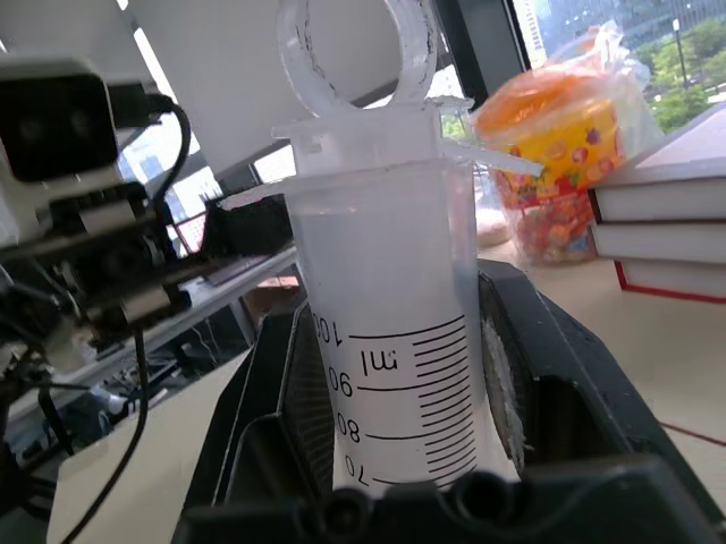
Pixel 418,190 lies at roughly 7.4 centimeters from the camera.
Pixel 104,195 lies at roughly 16.2 centimeters from the camera.
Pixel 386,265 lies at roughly 7.6 centimeters from the camera.
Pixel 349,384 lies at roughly 8.4 centimeters from the camera.
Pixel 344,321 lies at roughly 8.1 centimeters from the camera.
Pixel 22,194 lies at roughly 15.3 centimeters from the camera.
